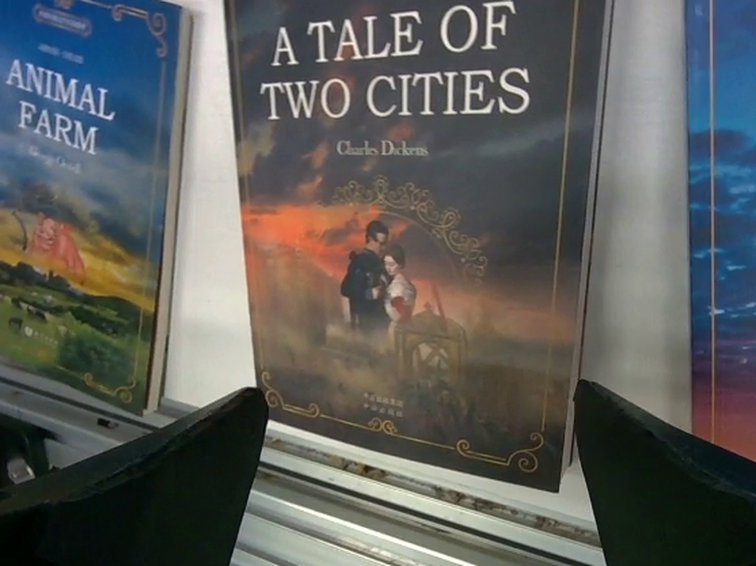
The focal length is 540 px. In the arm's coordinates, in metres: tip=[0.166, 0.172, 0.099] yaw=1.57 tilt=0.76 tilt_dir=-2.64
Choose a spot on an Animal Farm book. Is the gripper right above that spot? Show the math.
Animal Farm book: at (91, 68)
Where the gripper would land: (483, 353)
Gap right in the picture ≈ -0.196 m
Gap up in the picture ≈ 0.119 m
Picture right, in the arm's axes = (cos(yaw), sin(yaw)) = (cos(1.57), sin(1.57)) = (0.001, 1.000)
Picture up, in the arm's axes = (-sin(yaw), cos(yaw)) = (-1.000, 0.001)
Move = gap right × picture right + gap up × picture up = -0.196 × (0.001, 1.000) + 0.119 × (-1.000, 0.001) = (-0.119, -0.196) m
Goal = tip + move = (0.166, 0.172) + (-0.119, -0.196) = (0.047, -0.024) m
Length of the move = √((-0.119)² + (-0.196)²) = 0.229 m
Lined up (within 0.02 m)? 0.229 ≥ 0.02, so no
